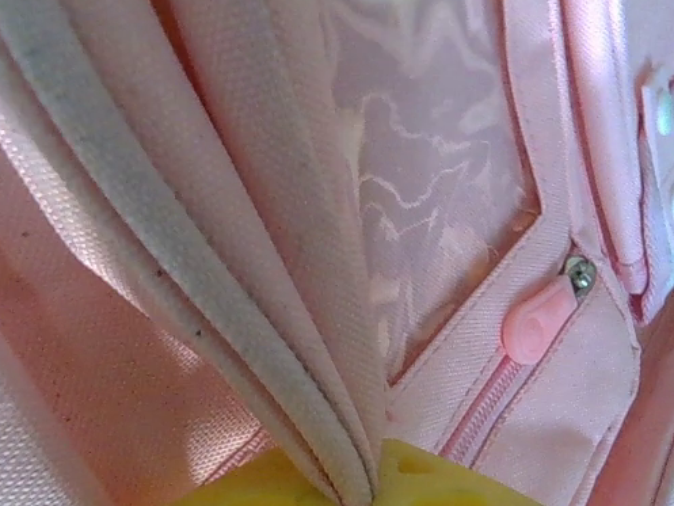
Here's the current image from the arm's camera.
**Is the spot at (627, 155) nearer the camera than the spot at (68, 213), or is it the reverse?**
The spot at (68, 213).

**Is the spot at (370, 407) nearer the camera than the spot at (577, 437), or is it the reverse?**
The spot at (370, 407).

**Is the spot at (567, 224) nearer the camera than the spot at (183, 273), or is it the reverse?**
The spot at (183, 273).

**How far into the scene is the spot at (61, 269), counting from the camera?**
Approx. 7.0 centimetres.

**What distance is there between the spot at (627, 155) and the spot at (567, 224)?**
Approx. 3.0 centimetres.

